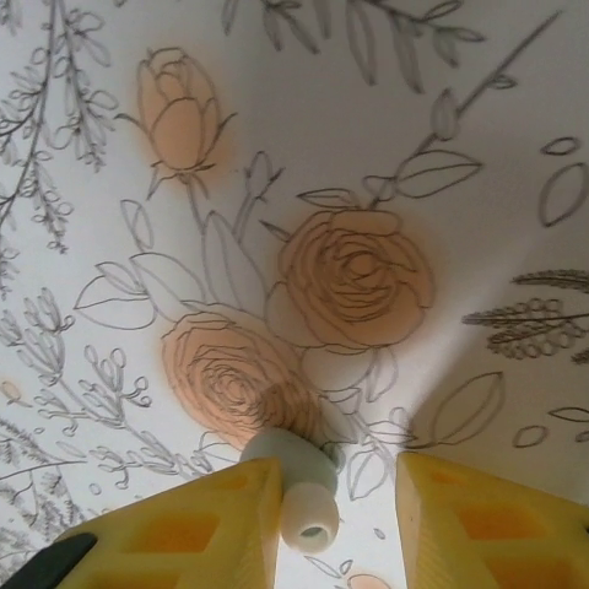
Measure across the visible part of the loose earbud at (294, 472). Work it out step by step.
Physical size ≈ 2.7 cm
Edges: (270, 427), (332, 544)
Size in the image = sqrt((332 - 270)^2 + (544 - 427)^2) = 132 px
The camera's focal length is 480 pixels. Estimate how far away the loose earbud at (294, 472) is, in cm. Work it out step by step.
Depth = focal length * physical size / size in the image = 480 * 2.7 / 132 = 9.8 cm
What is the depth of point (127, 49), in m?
0.076
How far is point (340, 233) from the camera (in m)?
0.077
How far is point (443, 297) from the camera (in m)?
0.075
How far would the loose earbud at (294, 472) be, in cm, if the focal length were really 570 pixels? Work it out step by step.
Depth = focal length * physical size / size in the image = 570 * 2.7 / 132 = 11.7 cm
